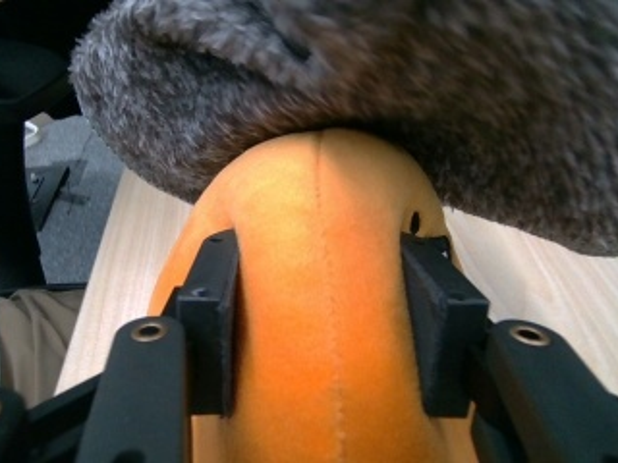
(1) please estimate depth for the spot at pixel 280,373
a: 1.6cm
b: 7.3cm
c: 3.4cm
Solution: b
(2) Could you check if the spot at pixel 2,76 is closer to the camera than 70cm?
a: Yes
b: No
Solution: a
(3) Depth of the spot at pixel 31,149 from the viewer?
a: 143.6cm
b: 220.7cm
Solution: a
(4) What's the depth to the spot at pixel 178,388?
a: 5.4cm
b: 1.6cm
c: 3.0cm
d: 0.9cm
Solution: a
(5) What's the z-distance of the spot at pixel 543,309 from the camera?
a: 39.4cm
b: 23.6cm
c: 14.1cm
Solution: b
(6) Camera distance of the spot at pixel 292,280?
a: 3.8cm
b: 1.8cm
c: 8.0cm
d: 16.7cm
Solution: c
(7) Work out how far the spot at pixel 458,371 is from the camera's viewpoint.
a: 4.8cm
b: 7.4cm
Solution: b
